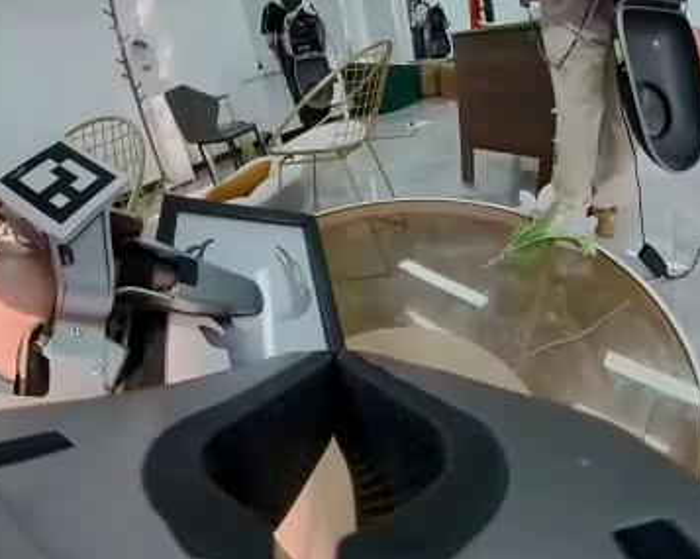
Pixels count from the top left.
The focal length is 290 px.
[request] Where in the image do you see the green sprig, and how far from the camera (in cm)?
[reply] (555,236), 30.1 cm
[request] Depth reading at point (399,30)? I need it in cm. Answer in a sentence.
[reply] I'd estimate 321.4 cm.
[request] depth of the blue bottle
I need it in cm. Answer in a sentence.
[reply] There isn't a blue bottle in this view.
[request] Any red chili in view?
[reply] no
[request] is point (334,318) further away than 40 cm from cam
[reply] no
